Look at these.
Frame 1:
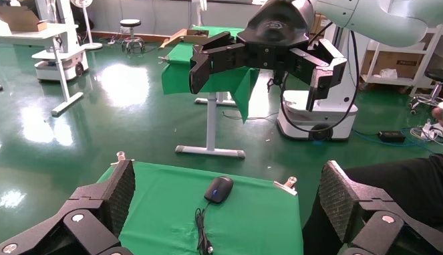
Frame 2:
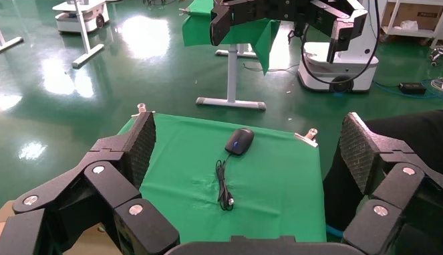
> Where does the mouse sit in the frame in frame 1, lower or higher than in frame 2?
lower
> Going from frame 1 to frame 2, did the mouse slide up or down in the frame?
up
